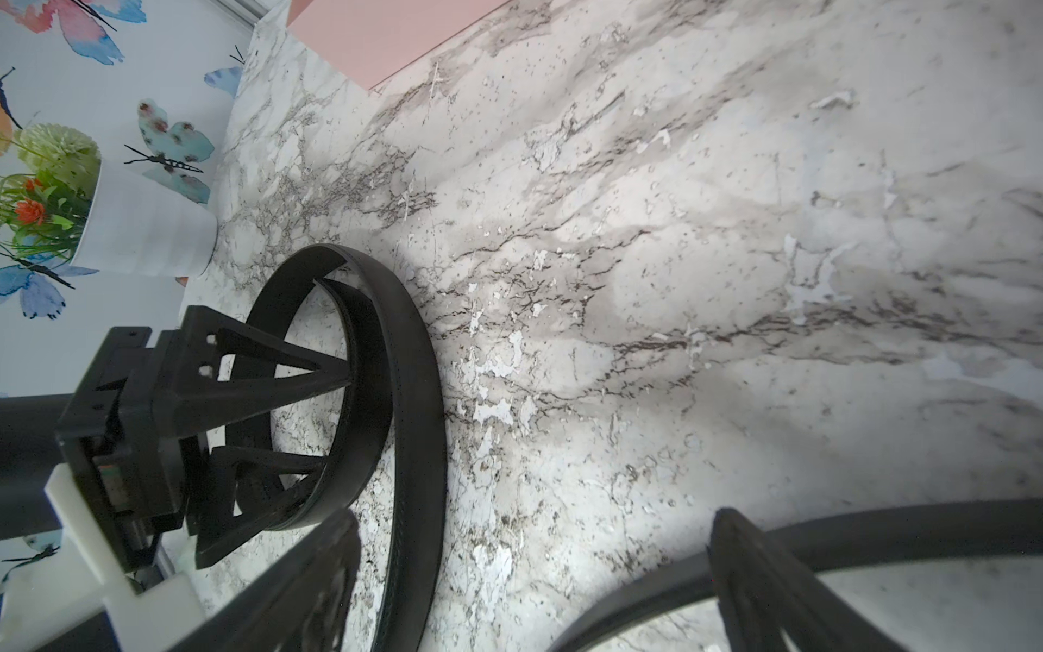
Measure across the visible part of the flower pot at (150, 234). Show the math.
Physical size ~ 10.9 cm
Edge pixels: (137, 273), (163, 186)
Size in pixels = sqrt((163 - 137)**2 + (273 - 186)**2) = 91 px
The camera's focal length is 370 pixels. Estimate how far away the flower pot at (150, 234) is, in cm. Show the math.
Distance from the camera = focal length * physical size / size in pixels = 370 * 10.9 / 91 = 44.3 cm
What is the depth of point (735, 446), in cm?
13.4
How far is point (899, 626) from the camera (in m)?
0.105
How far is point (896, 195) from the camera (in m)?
0.121
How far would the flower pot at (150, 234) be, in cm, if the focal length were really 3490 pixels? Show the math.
Distance from the camera = focal length * physical size / size in pixels = 3490 * 10.9 / 91 = 418.0 cm
